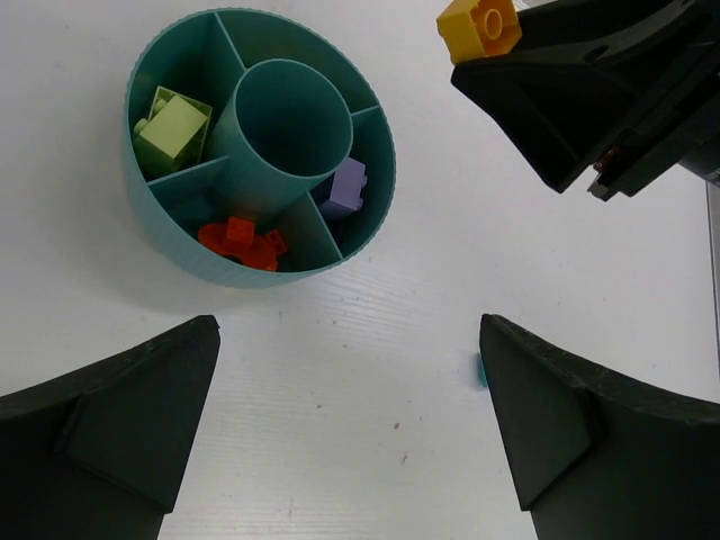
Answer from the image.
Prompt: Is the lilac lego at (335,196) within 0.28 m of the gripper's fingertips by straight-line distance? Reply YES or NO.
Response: YES

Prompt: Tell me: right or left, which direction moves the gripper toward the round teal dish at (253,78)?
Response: left

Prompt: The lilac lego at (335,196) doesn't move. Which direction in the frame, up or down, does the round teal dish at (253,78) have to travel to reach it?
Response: down

